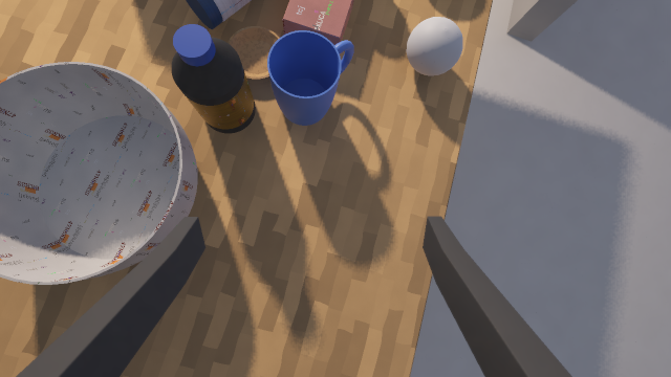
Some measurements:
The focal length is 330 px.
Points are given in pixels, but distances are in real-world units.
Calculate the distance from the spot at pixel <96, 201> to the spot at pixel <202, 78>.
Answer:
199 millimetres
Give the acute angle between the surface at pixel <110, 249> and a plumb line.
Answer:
90°
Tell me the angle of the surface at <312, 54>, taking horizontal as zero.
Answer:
88°
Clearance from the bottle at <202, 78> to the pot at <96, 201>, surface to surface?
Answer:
20 millimetres
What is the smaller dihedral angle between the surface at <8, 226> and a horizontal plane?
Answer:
79°
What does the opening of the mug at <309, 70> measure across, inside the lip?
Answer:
69 millimetres
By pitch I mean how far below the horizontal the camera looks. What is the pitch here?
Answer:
79°
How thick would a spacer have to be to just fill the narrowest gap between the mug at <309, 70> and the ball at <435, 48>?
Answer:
73 millimetres
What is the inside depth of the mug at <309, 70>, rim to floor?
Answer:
83 millimetres
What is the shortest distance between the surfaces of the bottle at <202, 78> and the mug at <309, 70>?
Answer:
24 millimetres
